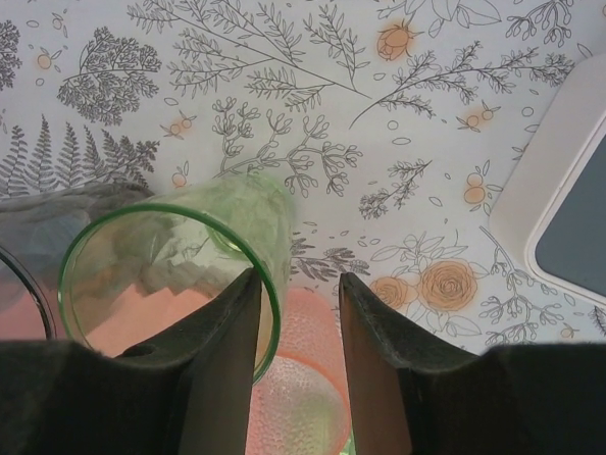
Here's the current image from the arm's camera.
**In three-dimensional space, how far apart are the point at column 48, row 1 and the point at column 592, row 205?
1: 1257mm
2: 647mm
3: 333mm
4: 172mm**
3

**Camera distance of the white-rimmed grey box at column 588, row 209?
1: 195mm
2: 69mm
3: 41mm
4: 116mm**
1

**which of the point at column 535, row 41 and the point at column 592, row 205 does the camera see from farther away
1: the point at column 592, row 205
2: the point at column 535, row 41**
2

